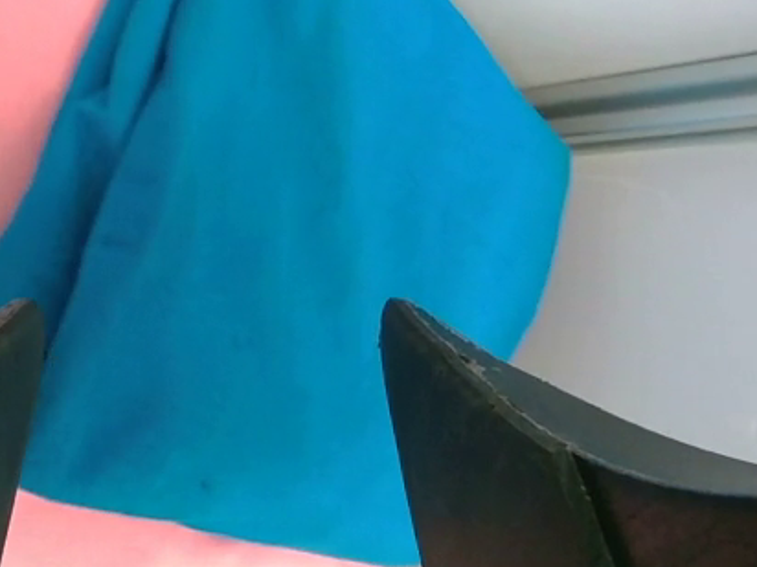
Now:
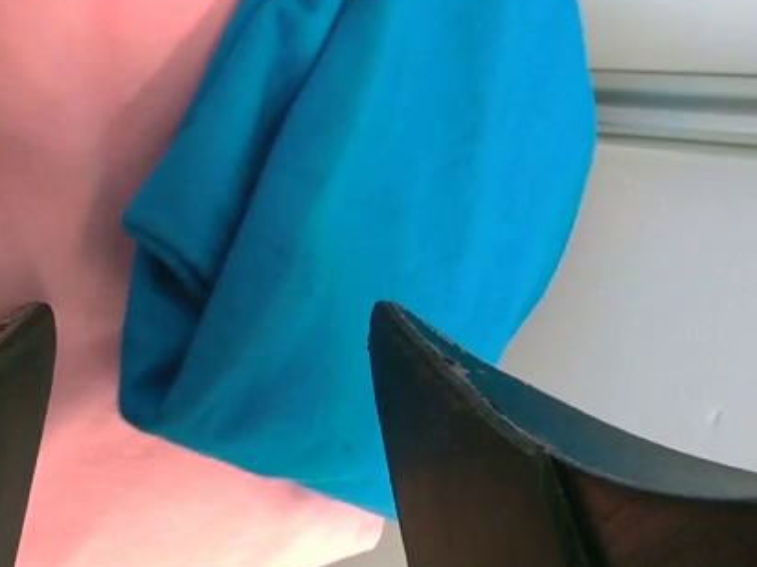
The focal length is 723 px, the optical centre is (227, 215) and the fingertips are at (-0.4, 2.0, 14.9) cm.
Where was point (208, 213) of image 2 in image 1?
[37, 292]
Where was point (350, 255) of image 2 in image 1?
[191, 307]
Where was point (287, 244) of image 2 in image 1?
[104, 304]
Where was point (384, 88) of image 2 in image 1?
[201, 158]
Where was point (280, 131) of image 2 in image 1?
[98, 210]
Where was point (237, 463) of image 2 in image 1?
[96, 505]
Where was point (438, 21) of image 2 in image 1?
[262, 87]
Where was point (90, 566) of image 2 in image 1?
out of view
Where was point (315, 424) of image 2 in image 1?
[167, 464]
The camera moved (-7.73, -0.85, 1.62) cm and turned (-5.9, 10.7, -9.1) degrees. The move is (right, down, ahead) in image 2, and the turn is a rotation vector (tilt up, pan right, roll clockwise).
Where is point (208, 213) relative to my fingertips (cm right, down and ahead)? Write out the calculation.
In image 1: (37, 292)
Lens distortion: small
Without the rotation = (37, 292) rotated by (5.9, -10.7, 9.1) degrees = (-120, 176)
Disparity in x = -120 - 208 = -328 px
Pixels from centre = -120 - 227 = -347 px
Depth = (focal length × move right - pixels from centre × move ahead) / disparity = (723 × (-7.73) - (-347) × 1.62) / (-328) = (-5588.79 - (-562.14)) / (-328) = -5026.65 / (-328) = 15.3 cm
Right of the camera = (x - centre x) × depth / focal length = (208 - 227) × 15.3 / 723 = -0.4 cm
Down from the camera = (y - centre y) × depth / focal length = (213 - 215) × 15.3 / 723 = 0.0 cm
From the fingertips = (right, down, depth) - fingertips = (-0.4, 0.0, 15.3) - (-0.4, 2.0, 14.9) = (0.0, -2.0, 0.4) cm
Between the fingers? no
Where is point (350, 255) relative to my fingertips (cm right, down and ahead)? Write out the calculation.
In image 1: (191, 307)
Lens distortion: small
Without the rotation = (191, 307) rotated by (5.9, -10.7, 9.1) degrees = (45, 216)
Disparity in x = 45 - 350 = -305 px
Pixels from centre = 45 - 227 = -182 px
Depth = (focal length × move right - pixels from centre × move ahead) / disparity = (723 × (-7.73) - (-182) × 1.62) / (-305) = (-5588.79 - (-294.84)) / (-305) = -5293.95 / (-305) = 17.4 cm
Right of the camera = (x - centre x) × depth / focal length = (350 - 227) × 17.4 / 723 = 3.0 cm
Down from the camera = (y - centre y) × depth / focal length = (255 - 215) × 17.4 / 723 = 1.0 cm
From the fingertips = (right, down, depth) - fingertips = (3.0, 1.0, 17.4) - (-0.4, 2.0, 14.9) = (3.4, -1.0, 2.5) cm
Between the fingers? no
